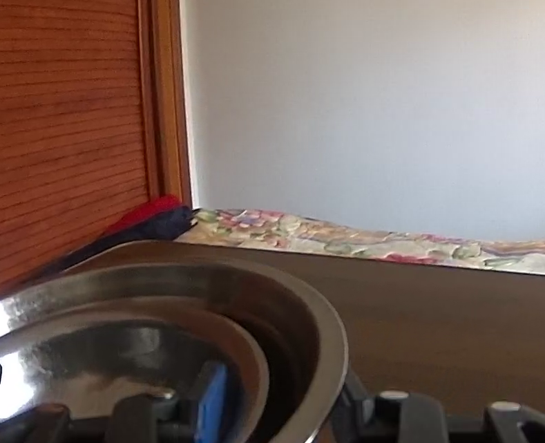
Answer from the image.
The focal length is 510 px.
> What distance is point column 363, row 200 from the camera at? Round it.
about 2.1 m
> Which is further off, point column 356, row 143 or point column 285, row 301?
point column 356, row 143
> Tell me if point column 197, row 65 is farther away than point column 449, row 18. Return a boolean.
true
